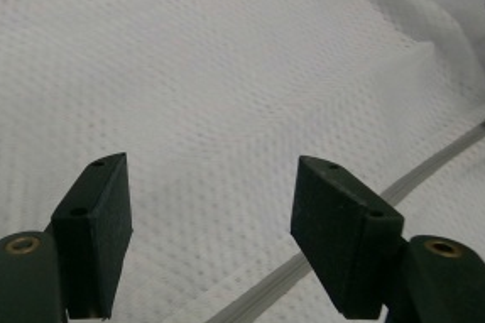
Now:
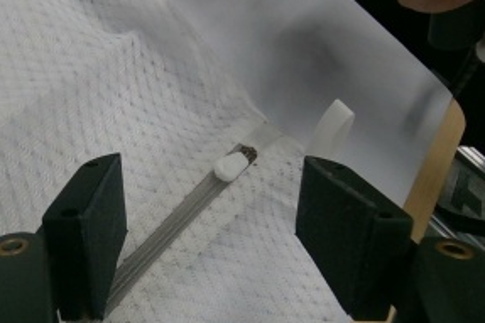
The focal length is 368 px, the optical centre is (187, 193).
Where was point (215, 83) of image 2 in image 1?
[471, 81]
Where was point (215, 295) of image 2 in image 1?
[479, 192]
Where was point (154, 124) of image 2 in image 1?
[434, 95]
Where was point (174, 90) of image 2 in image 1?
[443, 80]
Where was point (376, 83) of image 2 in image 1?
out of view
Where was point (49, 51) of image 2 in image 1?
[374, 45]
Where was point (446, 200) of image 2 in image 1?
out of view
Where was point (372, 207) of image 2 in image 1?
on the gripper
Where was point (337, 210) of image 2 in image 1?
on the gripper
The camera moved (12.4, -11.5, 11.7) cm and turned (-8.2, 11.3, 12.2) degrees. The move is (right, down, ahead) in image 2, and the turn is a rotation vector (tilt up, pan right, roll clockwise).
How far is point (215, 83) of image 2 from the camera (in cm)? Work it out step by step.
In image 1: (471, 81)
Lens distortion: small
Corrected for the turn = (471, 81) rotated by (8.2, -11.3, -12.2) degrees = (351, -11)
Parallax in x = 351 - 215 = 136 px
Pixels from centre = 351 - 187 = 164 px
Depth = (focal length · move right - pixels from centre · move ahead) / parallax = (368 · 12.4 - 164 · 11.7) / 136 = (4563.2 - 1918.8) / 136 = 2644.4 / 136 = 19.4 cm
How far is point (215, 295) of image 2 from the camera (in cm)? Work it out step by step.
In image 1: (479, 192)
Lens distortion: small
Corrected for the turn = (479, 192) rotated by (8.2, -11.3, -12.2) degrees = (369, 94)
Parallax in y = 94 - 295 = -201 px
Pixels from centre = 94 - 193 = -99 px
Depth = (focal length · move down - pixels from centre · move ahead) / parallax = (368 · (-11.5) - (-99) · 11.7) / (-201) = (-4232 - (-1158.3)) / (-201) = -3073.7 / (-201) = 15.3 cm
